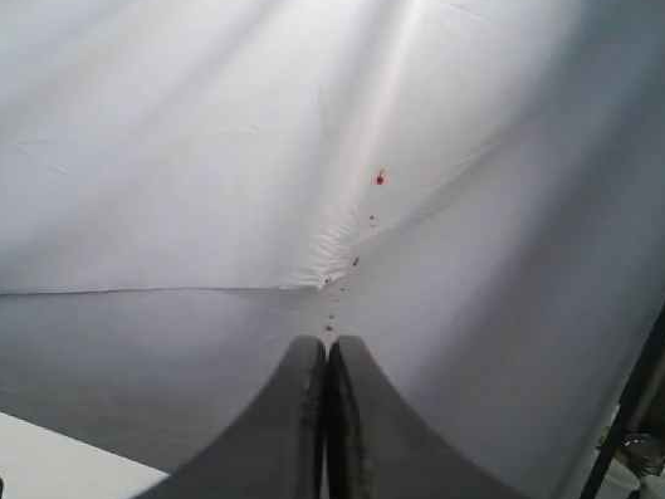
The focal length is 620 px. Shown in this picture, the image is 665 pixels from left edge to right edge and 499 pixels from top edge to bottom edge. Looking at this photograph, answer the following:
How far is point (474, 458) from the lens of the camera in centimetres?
102.8

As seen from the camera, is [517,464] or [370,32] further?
[517,464]

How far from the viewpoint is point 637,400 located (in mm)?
979

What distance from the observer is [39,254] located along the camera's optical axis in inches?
36.94

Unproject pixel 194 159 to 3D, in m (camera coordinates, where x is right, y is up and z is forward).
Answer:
(-0.206, 0.135, 0.915)

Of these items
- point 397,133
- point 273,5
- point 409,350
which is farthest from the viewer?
point 409,350

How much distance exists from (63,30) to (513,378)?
0.85m

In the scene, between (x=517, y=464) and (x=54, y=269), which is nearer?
(x=54, y=269)

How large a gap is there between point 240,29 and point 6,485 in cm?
63.3

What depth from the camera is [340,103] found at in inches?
35.40

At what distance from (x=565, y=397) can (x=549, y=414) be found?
3.6 cm

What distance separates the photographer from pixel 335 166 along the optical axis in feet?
3.01

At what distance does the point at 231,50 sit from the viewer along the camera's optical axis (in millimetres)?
883

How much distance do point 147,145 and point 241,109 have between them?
0.488 ft

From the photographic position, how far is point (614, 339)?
993 mm

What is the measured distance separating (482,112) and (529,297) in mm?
298

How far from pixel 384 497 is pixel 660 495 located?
308.9 centimetres

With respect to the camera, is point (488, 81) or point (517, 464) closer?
point (488, 81)

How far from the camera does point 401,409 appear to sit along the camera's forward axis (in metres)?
0.09

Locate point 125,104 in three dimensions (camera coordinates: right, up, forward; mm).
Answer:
(-300, 210, 892)

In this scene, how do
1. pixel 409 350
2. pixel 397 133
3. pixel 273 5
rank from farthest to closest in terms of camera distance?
pixel 409 350 → pixel 397 133 → pixel 273 5

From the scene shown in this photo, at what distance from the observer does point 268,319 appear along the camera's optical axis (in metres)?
0.98

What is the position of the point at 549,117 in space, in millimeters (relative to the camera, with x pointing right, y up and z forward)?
(324, 197, 934)
